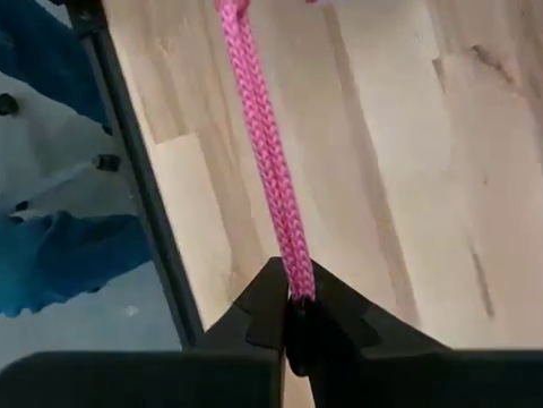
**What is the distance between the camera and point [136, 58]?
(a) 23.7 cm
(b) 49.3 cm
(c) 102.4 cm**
(a)

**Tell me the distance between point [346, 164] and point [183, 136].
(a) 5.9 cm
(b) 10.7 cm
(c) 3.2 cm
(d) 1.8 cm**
(b)

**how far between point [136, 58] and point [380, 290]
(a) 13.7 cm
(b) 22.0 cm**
(b)

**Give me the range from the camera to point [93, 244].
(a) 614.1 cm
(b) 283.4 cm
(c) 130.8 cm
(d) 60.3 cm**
(d)

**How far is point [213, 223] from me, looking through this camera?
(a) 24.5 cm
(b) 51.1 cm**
(a)

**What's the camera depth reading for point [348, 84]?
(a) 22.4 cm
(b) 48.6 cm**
(a)

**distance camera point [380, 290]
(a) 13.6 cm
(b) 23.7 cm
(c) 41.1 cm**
(b)

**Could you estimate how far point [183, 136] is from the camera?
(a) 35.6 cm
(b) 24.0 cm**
(b)

